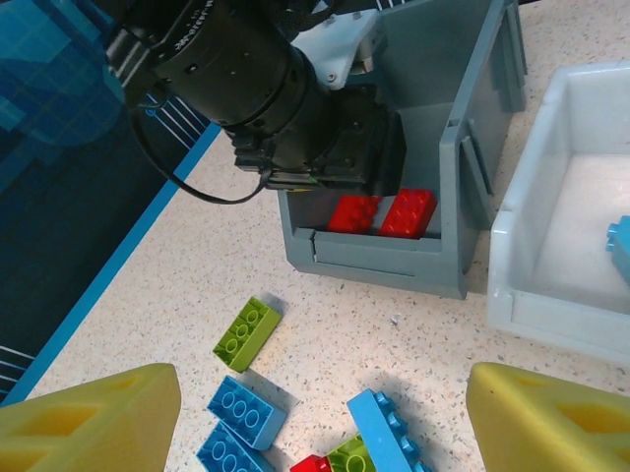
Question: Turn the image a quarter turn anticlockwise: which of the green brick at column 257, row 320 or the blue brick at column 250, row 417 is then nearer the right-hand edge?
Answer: the blue brick

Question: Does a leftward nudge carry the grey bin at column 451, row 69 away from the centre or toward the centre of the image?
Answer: toward the centre

